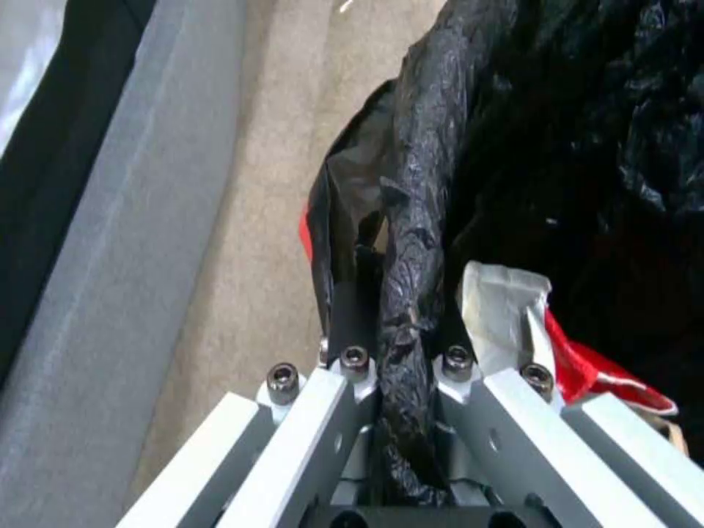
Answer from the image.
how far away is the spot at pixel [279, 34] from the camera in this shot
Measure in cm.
68.8 centimeters.
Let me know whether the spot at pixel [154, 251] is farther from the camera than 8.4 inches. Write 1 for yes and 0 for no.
1
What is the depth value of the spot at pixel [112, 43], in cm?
Somewhere near 35.9 centimeters.
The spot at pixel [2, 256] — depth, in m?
Roughly 0.261 meters from the viewpoint.
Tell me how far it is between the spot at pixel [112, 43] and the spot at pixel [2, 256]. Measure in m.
0.192 meters or so.
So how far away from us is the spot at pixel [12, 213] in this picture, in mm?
Maybe 263 millimeters.
